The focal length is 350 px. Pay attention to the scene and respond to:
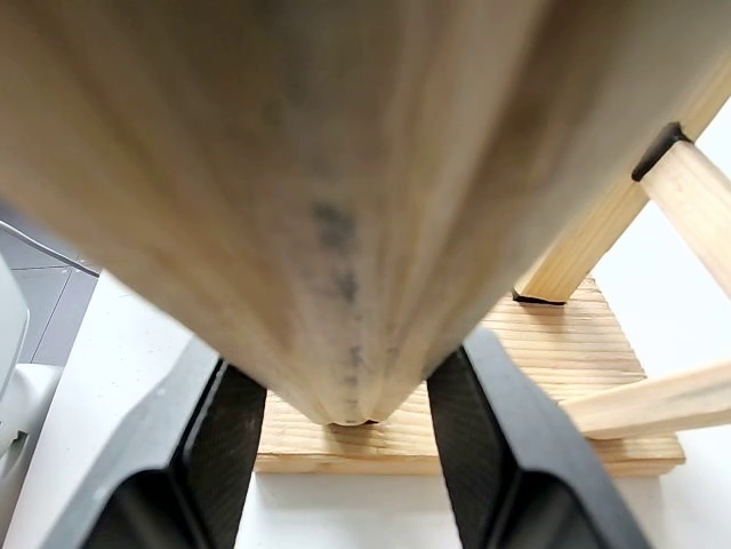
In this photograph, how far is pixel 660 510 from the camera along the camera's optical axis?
0.617ft

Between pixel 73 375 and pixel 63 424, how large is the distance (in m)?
0.031

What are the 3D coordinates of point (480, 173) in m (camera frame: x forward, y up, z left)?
(0.039, 0.013, -0.014)

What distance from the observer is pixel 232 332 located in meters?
0.061

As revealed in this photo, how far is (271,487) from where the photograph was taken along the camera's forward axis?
0.186 meters

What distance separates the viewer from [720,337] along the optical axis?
259mm

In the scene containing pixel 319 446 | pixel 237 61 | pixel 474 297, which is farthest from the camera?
pixel 319 446

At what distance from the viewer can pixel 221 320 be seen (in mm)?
57

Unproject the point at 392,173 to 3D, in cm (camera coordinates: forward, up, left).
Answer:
(3.7, 1.3, -0.4)

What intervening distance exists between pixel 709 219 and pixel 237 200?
18.4 cm

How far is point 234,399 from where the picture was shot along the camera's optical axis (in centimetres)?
7.1

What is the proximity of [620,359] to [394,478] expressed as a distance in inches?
6.22

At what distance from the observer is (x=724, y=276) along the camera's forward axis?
0.426 feet

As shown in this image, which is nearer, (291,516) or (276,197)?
(276,197)

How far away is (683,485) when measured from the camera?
0.196m

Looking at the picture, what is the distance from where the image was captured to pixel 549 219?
0.151ft

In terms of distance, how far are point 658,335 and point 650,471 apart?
0.113 meters

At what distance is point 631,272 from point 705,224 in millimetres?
181

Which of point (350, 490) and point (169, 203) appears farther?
point (350, 490)

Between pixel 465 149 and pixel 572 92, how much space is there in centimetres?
1.1

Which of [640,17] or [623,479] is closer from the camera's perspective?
[640,17]

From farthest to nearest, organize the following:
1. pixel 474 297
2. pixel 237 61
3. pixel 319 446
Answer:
pixel 319 446, pixel 474 297, pixel 237 61

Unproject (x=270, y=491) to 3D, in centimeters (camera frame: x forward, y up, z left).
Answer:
(18.5, -10.5, 4.7)
